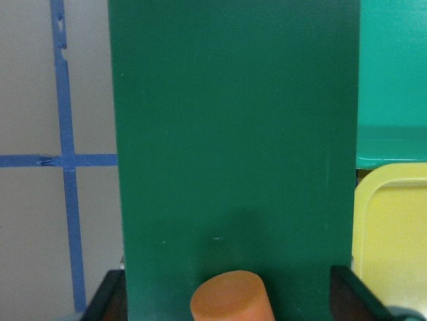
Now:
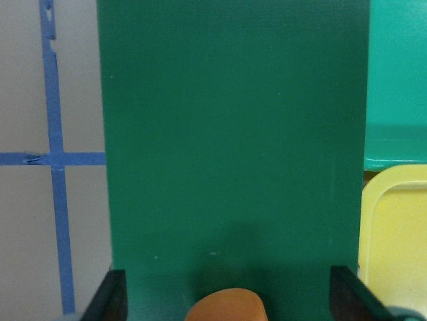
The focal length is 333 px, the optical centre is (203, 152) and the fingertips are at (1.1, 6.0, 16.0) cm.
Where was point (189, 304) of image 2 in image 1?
[195, 286]
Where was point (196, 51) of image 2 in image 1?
[200, 52]
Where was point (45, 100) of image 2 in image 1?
[57, 106]
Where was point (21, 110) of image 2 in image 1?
[35, 115]
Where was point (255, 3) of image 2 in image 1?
[254, 7]
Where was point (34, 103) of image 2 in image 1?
[47, 108]
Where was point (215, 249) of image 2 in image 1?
[218, 235]
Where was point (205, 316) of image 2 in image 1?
[209, 295]
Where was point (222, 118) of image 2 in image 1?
[224, 114]
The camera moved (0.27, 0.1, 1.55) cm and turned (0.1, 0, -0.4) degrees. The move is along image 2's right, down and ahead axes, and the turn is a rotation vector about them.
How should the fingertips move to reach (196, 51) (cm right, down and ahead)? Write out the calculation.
Same point in image 1: (200, 52)
Lens distortion: small
Without the rotation = (200, 52) rotated by (-0.1, 0, 0.4) degrees = (201, 53)
Shift in x = 201 - 196 = 5 px, too small to triangulate
Depth ≈ 18.4 cm
Right of the camera = (x - centre x) * depth / focal length = (196 - 203) * 18.4 / 333 = -0.4 cm
Down from the camera = (y - centre y) * depth / focal length = (51 - 152) * 18.4 / 333 = -5.6 cm
From the fingertips = (right, down, depth) - fingertips = (-0.4, -5.6, 18.4) - (1.1, 6.0, 16.0) = (-1.5, -11.6, 2.4) cm
Would the fingertips close on that exact spot? no
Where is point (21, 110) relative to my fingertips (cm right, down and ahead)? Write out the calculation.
Same point in image 1: (35, 115)
Lens distortion: small
Without the rotation = (35, 115) rotated by (-0.1, 0, 0.4) degrees = (35, 114)
Shift in x = 35 - 21 = 14 px
Pixels from centre = 35 - 203 = -168 px
Depth = (focal length * move right - pixels from centre * move ahead) / shift = (333 * 0.27 - (-168) * 1.55) / 14 = (89.91 - (-260.4)) / 14 = 350.31 / 14 = 25.0 cm
Right of the camera = (x - centre x) * depth / focal length = (21 - 203) * 25.0 / 333 = -13.7 cm
Down from the camera = (y - centre y) * depth / focal length = (110 - 152) * 25.0 / 333 = -3.2 cm
From the fingertips = (right, down, depth) - fingertips = (-13.7, -3.2, 25.0) - (1.1, 6.0, 16.0) = (-14.8, -9.2, 9.0) cm
Would the fingertips close on that exact spot? no
